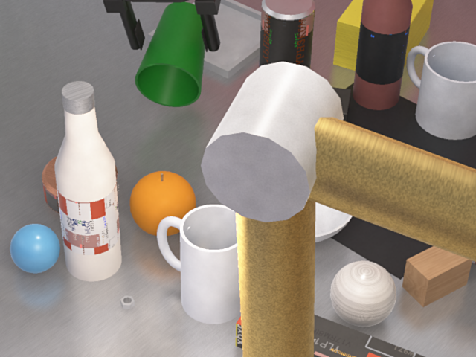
Compare the depth of the bottle at (87, 190) and the cup at (177, 51). Which is farther? Format: JSON
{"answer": "cup"}

Let me know the depth of the mug at (205, 267). Answer in cm. Format: JSON
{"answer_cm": 108}

Camera-wise, the surface at (33, 176) or the surface at (332, 351), which is closer? Format: JSON
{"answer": "surface at (332, 351)"}

150 cm — is the ball at (363, 294) closer than that to the camera? Format: JSON
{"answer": true}

I want to know how far the surface at (18, 43) is from the camera. Answer in cm. Format: JSON
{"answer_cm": 150}

Work out how far the surface at (105, 128) is from the camera's viewpoint. Answer in cm. Format: JSON
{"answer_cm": 137}

Looking at this photo, what's the depth of the surface at (387, 17)? Answer in cm. Format: JSON
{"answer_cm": 131}

Checking: how far is the surface at (89, 88) from my camera right now? Answer in cm. Format: JSON
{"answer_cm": 105}

